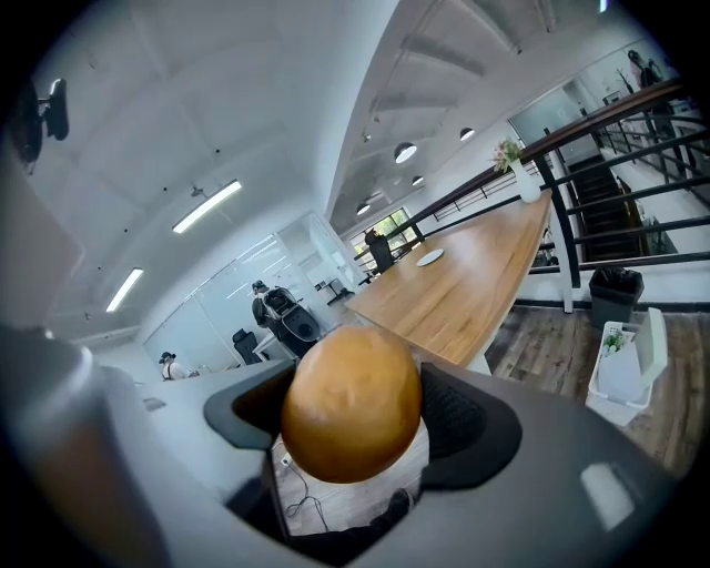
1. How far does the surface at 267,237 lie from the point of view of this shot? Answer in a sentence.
The surface at 267,237 is at a depth of 3330 mm.
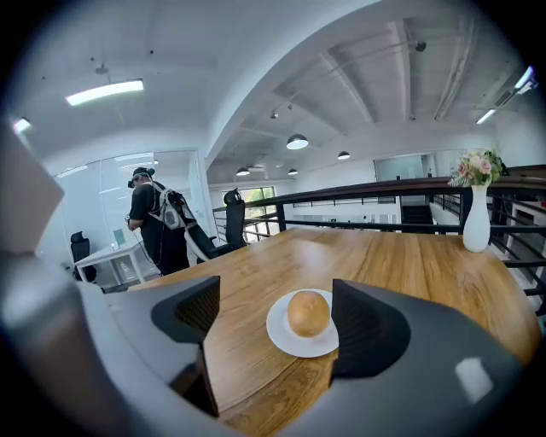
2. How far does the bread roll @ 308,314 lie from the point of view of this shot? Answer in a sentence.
The bread roll @ 308,314 is at a depth of 160 mm.
